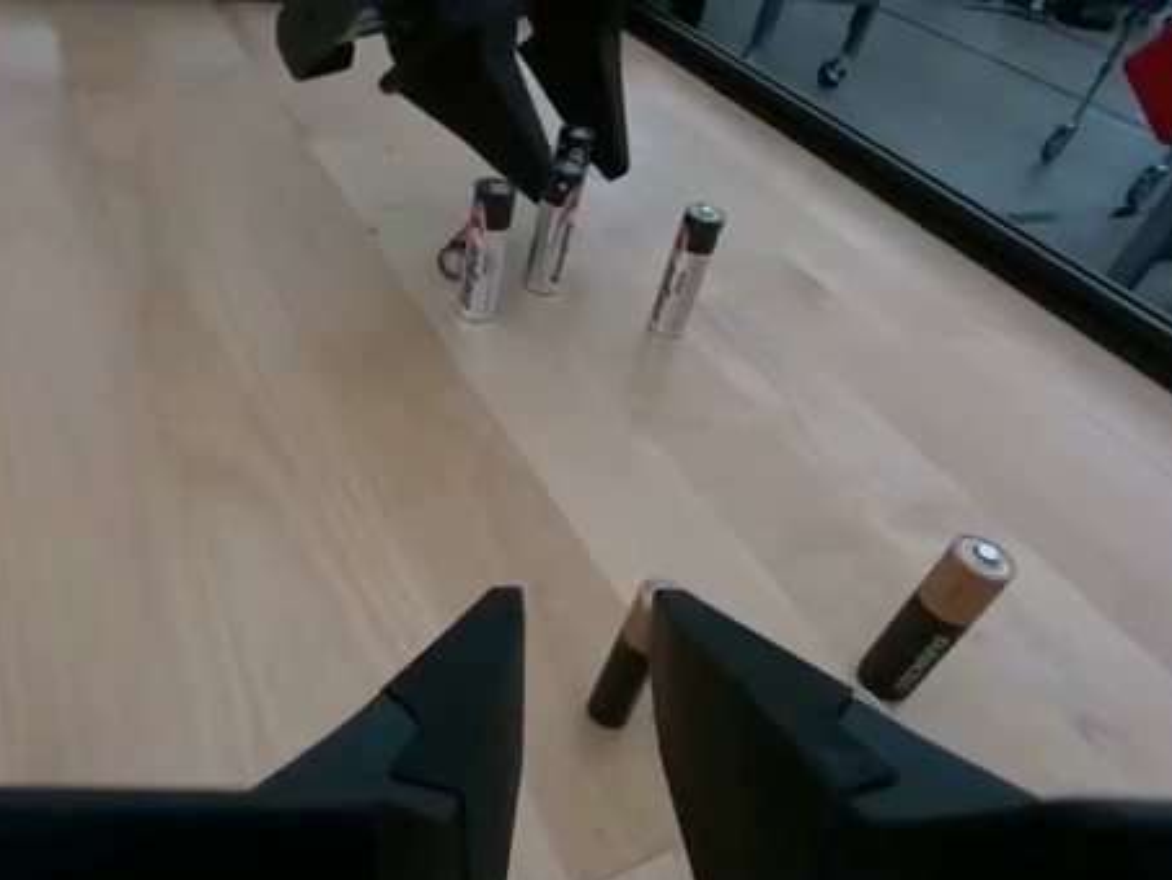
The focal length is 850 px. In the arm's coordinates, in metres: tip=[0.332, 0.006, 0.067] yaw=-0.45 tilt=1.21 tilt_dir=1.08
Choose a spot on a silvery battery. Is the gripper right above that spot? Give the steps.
Silvery battery: at (705, 218)
Going straight down, the gripper lands at: (524, 871)
Error right in the image ≈ 0.056 m
Error up in the image ≈ 0.198 m
Image right, in the arm's axes = (cos(yaw), sin(yaw)) = (cos(-0.45), sin(-0.45)) = (0.900, -0.435)
Image up, in the arm's axes = (-sin(yaw), cos(yaw)) = (0.435, 0.900)
Move = error right × image right + error up × image up = 0.056 × (0.900, -0.435) + 0.198 × (0.435, 0.900) = (0.137, 0.154) m
Goal = tip + move = (0.332, 0.006) + (0.137, 0.154) = (0.469, 0.160) m
Length of the move = √(0.137² + 0.154²) = 0.206 m
Lined up (within 0.02 m)? 0.206 ≥ 0.02, so no
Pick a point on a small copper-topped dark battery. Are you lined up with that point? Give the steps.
Small copper-topped dark battery: at (968, 578)
Going straight down, the gripper lands at: (524, 871)
Error right in the image ≈ 0.089 m
Error up in the image ≈ 0.048 m
Image right, in the arm's axes = (cos(yaw), sin(yaw)) = (cos(-0.45), sin(-0.45)) = (0.900, -0.435)
Image up, in the arm's axes = (-sin(yaw), cos(yaw)) = (0.435, 0.900)
Move = error right × image right + error up × image up = 0.089 × (0.900, -0.435) + 0.048 × (0.435, 0.900) = (0.101, 0.004) m
Goal = tip + move = (0.332, 0.006) + (0.101, 0.004) = (0.433, 0.010) m
Length of the move = √(0.101² + 0.004²) = 0.101 m
Lined up (within 0.02 m)? 0.101 ≥ 0.02, so no
